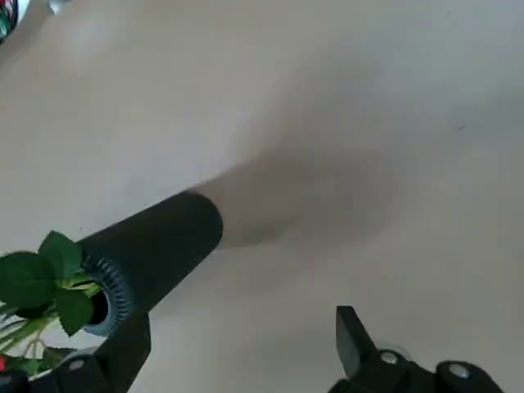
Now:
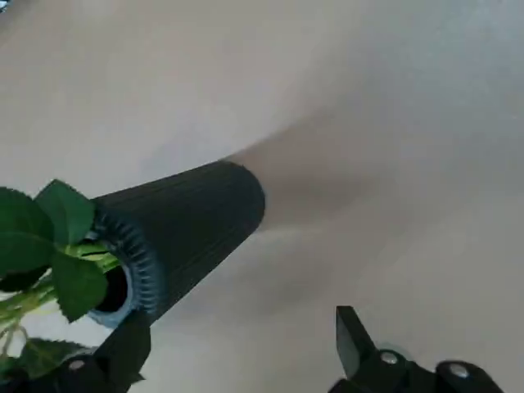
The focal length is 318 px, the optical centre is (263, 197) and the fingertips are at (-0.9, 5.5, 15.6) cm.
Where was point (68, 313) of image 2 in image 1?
[68, 331]
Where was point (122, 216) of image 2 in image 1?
[103, 255]
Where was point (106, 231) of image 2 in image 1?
[91, 267]
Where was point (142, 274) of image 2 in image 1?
[118, 297]
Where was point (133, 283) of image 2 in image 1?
[111, 304]
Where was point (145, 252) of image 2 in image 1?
[120, 282]
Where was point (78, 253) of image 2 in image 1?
[71, 284]
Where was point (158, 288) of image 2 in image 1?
[130, 306]
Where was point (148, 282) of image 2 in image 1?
[122, 303]
